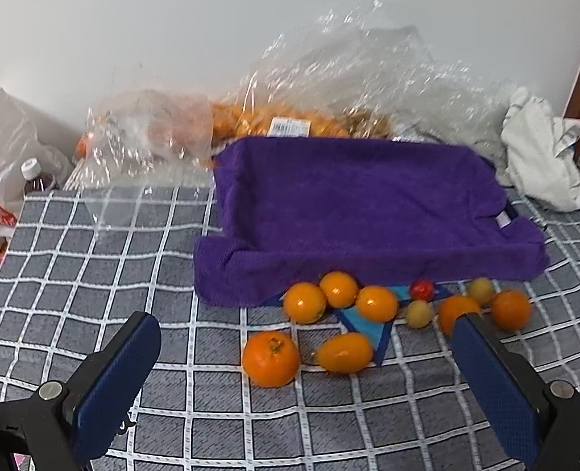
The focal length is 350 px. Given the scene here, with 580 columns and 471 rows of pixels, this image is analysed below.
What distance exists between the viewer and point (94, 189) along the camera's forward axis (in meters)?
0.367

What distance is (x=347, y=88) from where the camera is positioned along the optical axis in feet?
1.636

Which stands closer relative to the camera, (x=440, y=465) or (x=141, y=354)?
(x=141, y=354)

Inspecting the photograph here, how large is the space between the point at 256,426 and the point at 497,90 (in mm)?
644

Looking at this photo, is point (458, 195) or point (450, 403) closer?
point (450, 403)

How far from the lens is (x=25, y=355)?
22.9cm

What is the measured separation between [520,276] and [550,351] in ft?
0.303

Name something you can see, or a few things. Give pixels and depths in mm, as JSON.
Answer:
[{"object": "fruits", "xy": [370, 310], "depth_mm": 280}, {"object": "purple tray", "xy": [359, 213], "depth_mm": 387}, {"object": "checked cloth", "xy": [313, 463], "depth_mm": 200}]

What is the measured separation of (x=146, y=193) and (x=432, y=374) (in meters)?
0.354

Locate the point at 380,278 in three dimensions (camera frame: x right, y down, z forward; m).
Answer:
(0.082, 0.040, 0.310)

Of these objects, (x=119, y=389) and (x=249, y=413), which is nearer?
(x=119, y=389)

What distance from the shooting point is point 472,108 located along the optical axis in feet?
1.668

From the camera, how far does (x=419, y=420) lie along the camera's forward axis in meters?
0.223

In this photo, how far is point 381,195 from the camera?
16.22 inches

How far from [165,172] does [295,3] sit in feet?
1.018

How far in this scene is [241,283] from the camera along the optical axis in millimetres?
290

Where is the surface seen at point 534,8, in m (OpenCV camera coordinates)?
(0.441, -0.406, 0.417)

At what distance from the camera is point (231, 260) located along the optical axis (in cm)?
28.9
